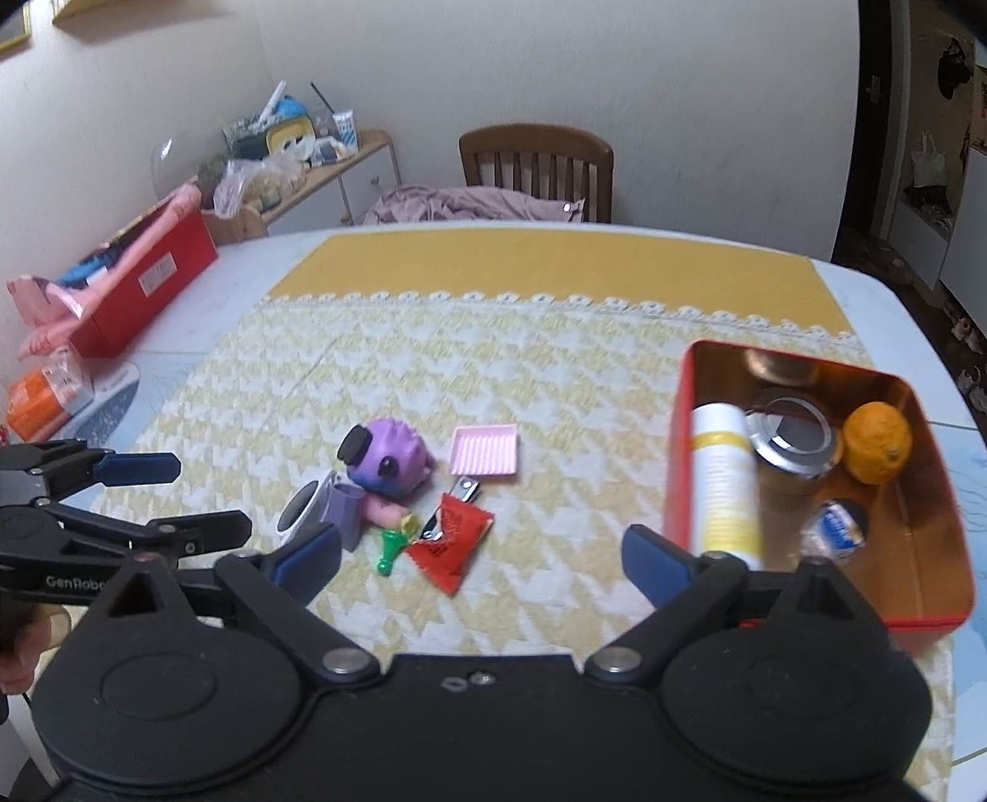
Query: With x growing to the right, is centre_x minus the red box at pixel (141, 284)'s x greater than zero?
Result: Yes
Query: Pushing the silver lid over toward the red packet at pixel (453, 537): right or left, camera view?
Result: Left
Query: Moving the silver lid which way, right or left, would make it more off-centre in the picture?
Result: Right
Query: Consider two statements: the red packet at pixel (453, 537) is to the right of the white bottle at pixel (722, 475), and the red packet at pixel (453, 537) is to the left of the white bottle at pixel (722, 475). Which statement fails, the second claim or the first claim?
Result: The first claim
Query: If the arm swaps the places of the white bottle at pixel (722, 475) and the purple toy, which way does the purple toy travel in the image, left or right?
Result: Right
